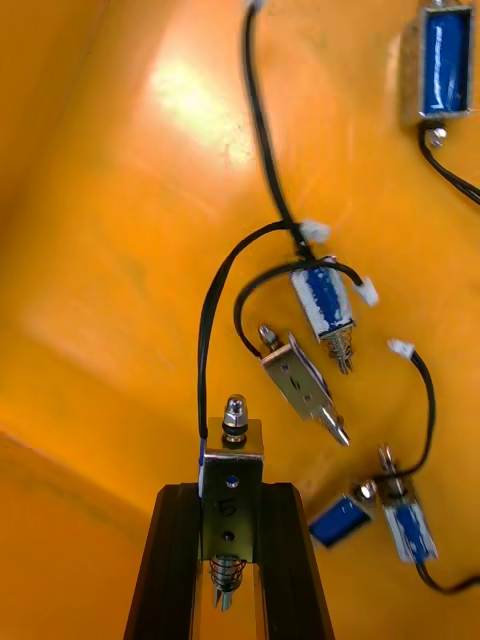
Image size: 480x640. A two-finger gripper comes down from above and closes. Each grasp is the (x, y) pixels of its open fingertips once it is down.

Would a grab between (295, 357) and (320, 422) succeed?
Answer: No

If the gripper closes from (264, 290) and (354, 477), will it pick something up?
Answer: No

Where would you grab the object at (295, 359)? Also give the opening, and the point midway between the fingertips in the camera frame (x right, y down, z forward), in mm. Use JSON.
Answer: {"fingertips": [[272, 413], [351, 367]], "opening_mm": 37, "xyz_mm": [32, 32, 156]}

